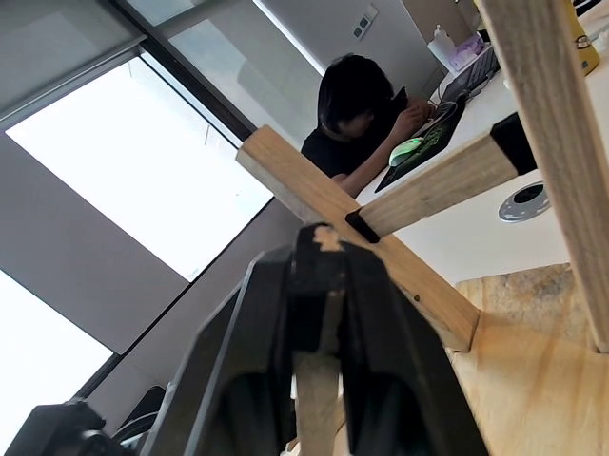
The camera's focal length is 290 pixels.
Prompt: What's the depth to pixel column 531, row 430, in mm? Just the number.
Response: 141

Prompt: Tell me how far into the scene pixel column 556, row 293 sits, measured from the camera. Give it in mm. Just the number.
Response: 182

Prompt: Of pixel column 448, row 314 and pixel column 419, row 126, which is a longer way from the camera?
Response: pixel column 419, row 126

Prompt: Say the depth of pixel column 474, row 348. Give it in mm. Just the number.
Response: 200

